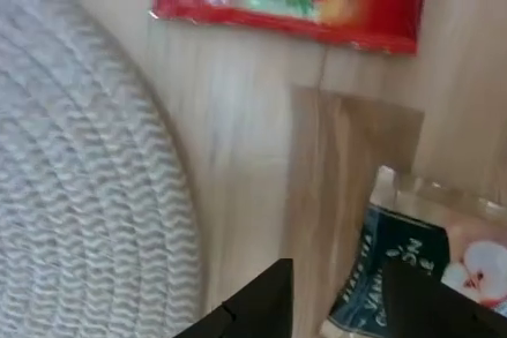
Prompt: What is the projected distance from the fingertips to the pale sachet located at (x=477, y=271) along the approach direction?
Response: 0.4 in

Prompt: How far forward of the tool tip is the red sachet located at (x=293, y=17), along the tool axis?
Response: 0.7 in

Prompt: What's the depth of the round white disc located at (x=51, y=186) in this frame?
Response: 4.6 in

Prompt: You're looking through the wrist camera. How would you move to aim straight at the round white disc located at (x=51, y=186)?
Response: Left by 3.6 in, then up by 0.9 in

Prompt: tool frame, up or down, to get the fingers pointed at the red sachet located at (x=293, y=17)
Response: Up

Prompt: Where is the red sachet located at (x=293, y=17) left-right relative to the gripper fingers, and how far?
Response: Left by 0.5 in

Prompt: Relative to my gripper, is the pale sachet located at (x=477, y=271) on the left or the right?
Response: Right

